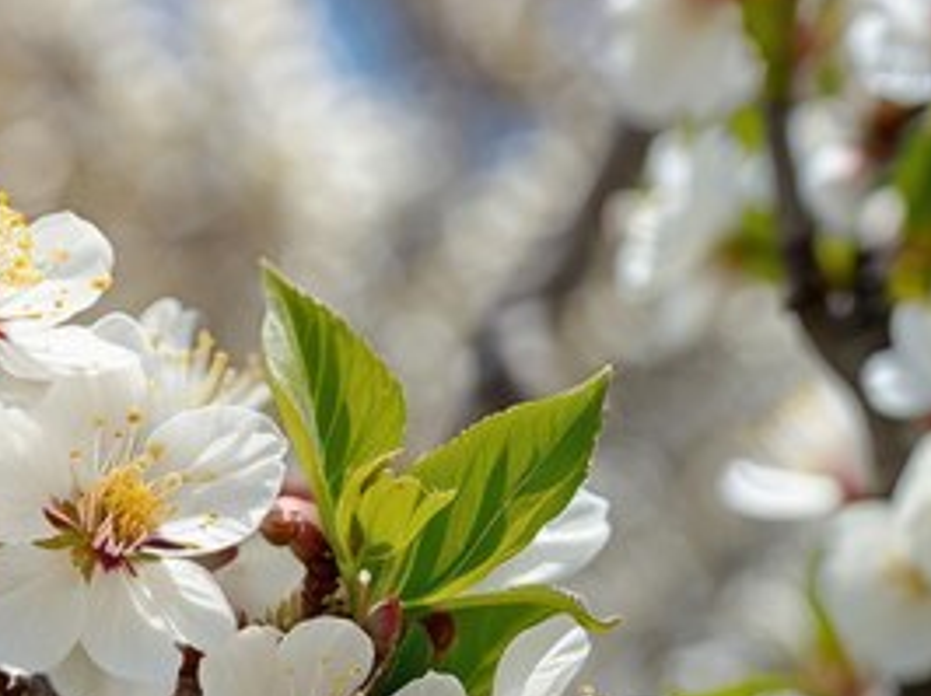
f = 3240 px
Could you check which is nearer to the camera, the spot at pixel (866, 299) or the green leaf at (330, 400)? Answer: green leaf at (330, 400)
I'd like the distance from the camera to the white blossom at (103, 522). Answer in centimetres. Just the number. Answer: 28.0
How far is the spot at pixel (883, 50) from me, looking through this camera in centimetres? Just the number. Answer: 42.2
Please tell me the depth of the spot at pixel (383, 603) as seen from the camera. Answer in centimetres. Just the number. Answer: 28.5
